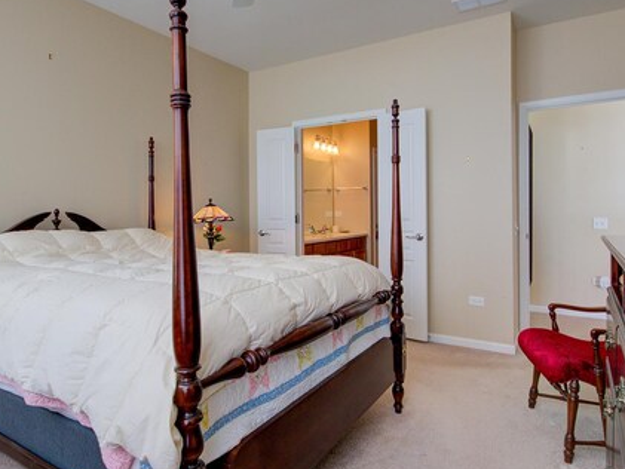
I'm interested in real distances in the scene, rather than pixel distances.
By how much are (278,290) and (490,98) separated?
285cm

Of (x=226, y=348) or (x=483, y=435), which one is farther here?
(x=483, y=435)

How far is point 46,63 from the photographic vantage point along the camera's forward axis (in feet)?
9.92

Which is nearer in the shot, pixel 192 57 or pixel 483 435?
pixel 483 435

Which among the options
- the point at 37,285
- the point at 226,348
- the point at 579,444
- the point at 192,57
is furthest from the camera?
the point at 192,57

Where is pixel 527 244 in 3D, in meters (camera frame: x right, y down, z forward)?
(2.00, 0.08, 3.99)

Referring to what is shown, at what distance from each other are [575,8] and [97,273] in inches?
157

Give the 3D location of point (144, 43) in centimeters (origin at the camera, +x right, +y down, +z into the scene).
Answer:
(-150, -172, 371)

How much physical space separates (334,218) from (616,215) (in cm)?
352

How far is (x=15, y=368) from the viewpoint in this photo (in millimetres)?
1631

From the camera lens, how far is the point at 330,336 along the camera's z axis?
197cm

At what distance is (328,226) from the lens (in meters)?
6.44

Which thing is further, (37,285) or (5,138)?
(5,138)

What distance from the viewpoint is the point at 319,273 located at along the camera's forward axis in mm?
2034

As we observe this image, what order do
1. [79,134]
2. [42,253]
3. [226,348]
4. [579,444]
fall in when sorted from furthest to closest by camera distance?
[79,134] > [42,253] > [579,444] > [226,348]

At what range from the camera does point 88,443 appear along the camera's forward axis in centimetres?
147

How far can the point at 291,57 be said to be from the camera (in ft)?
14.6

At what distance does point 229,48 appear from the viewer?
4.17 metres

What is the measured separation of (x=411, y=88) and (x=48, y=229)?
326cm

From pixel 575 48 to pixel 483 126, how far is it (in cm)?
108

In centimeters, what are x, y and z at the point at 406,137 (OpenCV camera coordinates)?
(86, -91, 390)

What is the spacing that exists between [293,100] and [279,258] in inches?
108

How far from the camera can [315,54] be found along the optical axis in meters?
4.36
